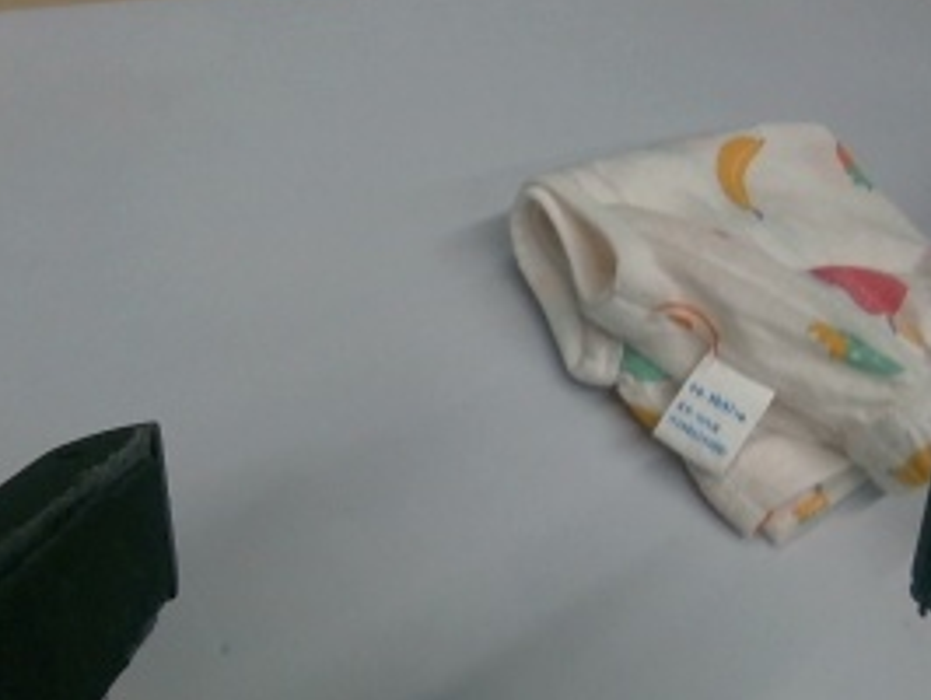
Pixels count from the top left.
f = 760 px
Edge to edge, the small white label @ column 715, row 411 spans 21 millimeters.
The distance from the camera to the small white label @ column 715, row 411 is 196 millimeters.
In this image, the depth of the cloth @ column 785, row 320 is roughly 196 millimeters.
